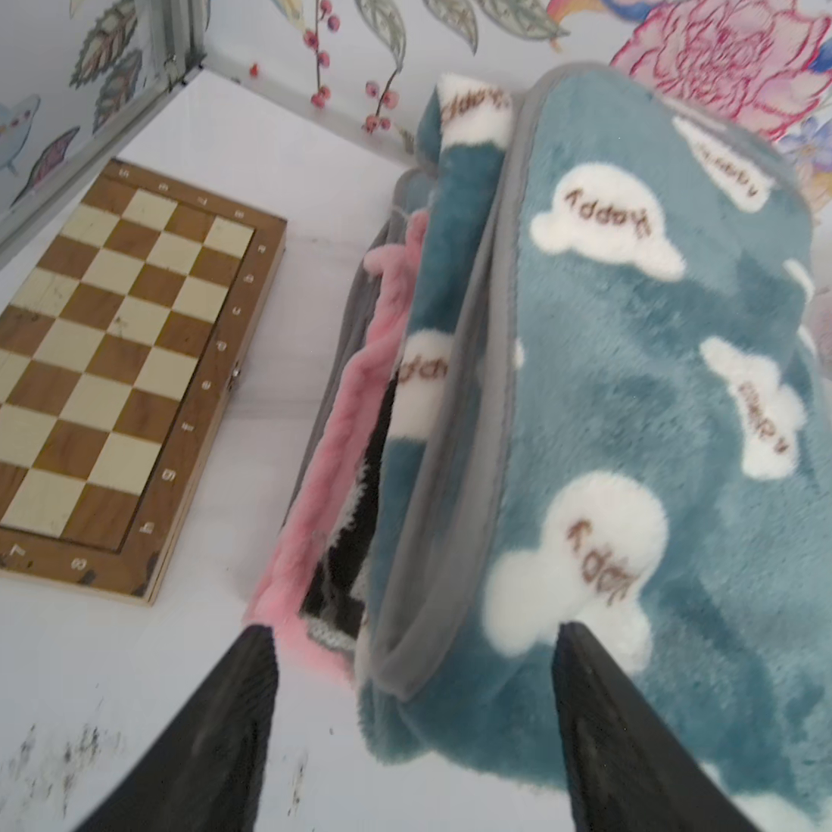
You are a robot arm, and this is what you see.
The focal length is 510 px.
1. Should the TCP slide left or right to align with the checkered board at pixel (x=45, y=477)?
left
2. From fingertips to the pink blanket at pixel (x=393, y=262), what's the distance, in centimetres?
Estimated at 26.5 centimetres.
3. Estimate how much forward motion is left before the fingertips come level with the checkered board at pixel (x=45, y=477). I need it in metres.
0.133 metres or so.
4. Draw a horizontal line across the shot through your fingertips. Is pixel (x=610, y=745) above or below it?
Pixel (x=610, y=745) appears below the fingertips in the shot.
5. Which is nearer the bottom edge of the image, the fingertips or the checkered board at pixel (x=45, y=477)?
The fingertips are closer to the bottom edge than the checkered board at pixel (x=45, y=477).
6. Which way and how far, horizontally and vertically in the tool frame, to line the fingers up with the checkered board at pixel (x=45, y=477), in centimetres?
It's 18.0 centimetres to the left and 6.6 centimetres down.
